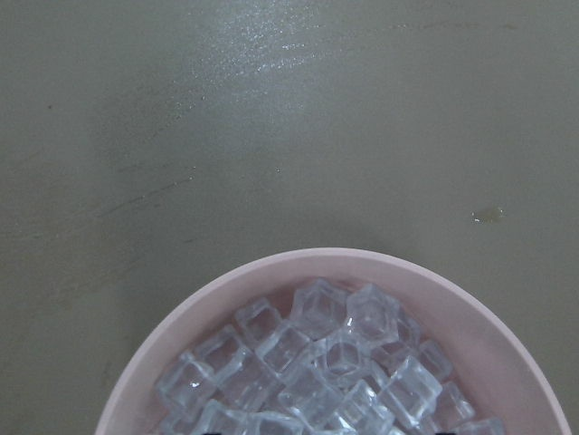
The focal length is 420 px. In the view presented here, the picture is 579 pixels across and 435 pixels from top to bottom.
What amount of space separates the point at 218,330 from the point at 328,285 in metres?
0.065

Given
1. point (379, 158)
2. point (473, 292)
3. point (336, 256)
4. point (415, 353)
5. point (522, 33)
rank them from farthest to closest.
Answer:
1. point (522, 33)
2. point (379, 158)
3. point (473, 292)
4. point (415, 353)
5. point (336, 256)

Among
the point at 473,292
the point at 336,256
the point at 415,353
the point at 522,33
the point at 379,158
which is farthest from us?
the point at 522,33

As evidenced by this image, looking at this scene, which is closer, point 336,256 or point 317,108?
point 336,256

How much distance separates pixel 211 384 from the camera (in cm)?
21.2

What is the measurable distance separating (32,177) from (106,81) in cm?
8.8

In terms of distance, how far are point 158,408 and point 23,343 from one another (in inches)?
4.93

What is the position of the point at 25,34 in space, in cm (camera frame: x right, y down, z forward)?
(-20.4, -14.0, 32.1)

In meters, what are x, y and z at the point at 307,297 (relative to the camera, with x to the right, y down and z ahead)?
(0.009, 0.043, 0.223)

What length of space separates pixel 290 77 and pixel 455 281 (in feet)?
0.619

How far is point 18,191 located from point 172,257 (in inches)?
4.70

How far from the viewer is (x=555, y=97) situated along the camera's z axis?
0.317 meters

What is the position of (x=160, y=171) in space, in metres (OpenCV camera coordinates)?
(-0.092, -0.031, 0.297)

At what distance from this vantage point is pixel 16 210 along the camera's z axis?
28.8 cm

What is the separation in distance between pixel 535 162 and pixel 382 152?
0.366 feet

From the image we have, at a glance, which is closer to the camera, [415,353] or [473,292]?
[415,353]

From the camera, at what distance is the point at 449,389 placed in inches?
8.47

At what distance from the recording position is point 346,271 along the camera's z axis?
209mm

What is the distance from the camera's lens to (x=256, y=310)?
225 mm

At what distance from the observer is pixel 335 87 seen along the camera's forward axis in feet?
1.033

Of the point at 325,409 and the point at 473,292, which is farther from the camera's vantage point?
the point at 473,292

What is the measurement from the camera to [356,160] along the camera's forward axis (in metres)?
0.302

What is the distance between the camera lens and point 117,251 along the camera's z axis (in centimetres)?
28.3
